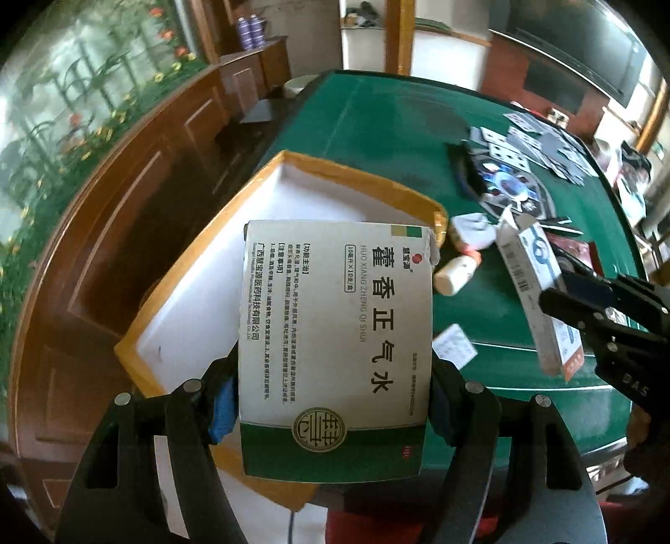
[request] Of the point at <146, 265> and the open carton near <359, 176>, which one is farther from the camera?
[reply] the point at <146, 265>
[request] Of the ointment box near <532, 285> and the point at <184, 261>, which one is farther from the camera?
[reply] the point at <184, 261>
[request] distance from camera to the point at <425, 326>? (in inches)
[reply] 3.4 inches
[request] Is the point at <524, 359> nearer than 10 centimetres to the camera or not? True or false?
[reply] false
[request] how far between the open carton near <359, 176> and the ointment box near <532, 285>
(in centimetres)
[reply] 21.7 centimetres
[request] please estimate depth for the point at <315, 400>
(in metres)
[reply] 0.078 metres
